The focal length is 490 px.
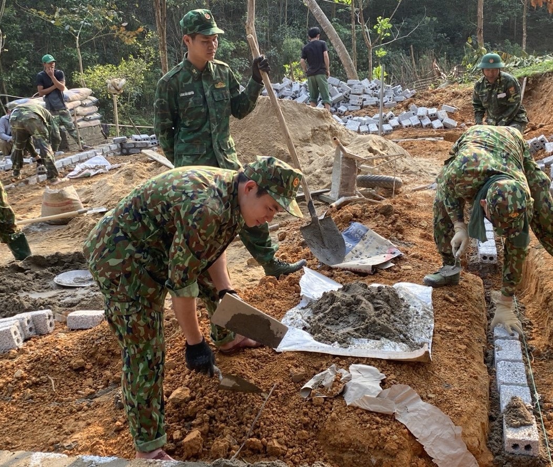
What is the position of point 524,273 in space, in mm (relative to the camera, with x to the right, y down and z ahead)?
(2412, 385, 4777)

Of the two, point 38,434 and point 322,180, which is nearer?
point 38,434

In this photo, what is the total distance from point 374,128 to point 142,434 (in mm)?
10583

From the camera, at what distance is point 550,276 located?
419 centimetres

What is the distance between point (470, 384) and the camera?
3.02 meters

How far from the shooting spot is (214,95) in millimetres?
3980

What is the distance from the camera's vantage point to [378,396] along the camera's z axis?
9.07 feet

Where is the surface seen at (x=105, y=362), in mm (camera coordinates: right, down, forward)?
(-1266, 956, 3648)

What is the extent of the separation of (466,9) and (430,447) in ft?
88.5

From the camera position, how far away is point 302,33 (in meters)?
22.5

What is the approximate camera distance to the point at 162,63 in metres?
10.3

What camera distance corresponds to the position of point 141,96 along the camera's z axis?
59.9ft

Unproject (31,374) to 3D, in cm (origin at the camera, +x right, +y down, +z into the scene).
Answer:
(-176, 101, 353)

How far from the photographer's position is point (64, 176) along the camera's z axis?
9773 mm

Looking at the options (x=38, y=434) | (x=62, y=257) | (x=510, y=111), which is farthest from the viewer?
(x=510, y=111)

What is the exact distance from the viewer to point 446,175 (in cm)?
344

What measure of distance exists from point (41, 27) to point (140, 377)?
1744cm

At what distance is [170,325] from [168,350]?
1.41 ft

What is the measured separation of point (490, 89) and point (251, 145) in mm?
3647

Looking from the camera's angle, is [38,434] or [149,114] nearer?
[38,434]

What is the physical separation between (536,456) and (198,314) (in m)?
2.44

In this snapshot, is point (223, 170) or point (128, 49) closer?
point (223, 170)

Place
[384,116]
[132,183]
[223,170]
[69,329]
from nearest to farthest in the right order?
[223,170] → [69,329] → [132,183] → [384,116]
